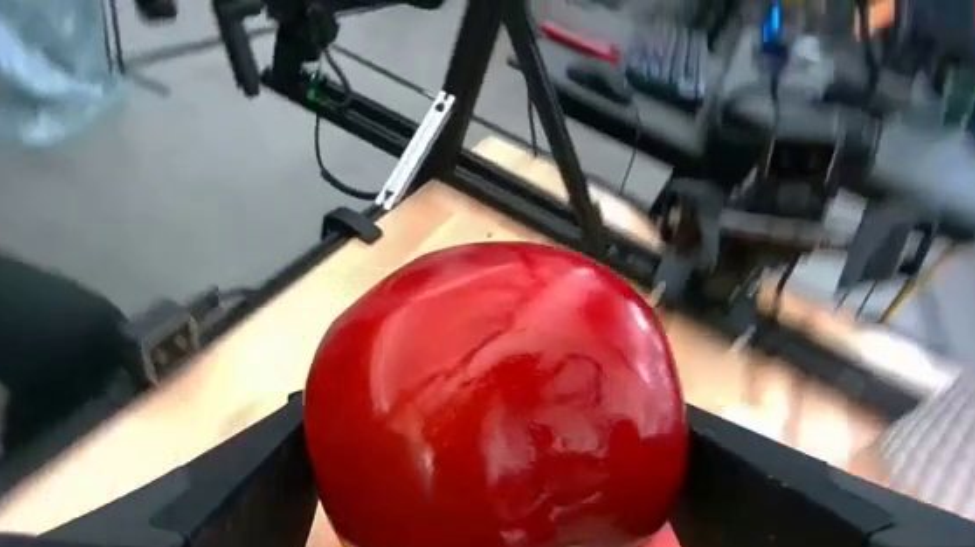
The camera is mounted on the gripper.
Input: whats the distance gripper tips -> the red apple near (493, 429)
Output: 0.037 m
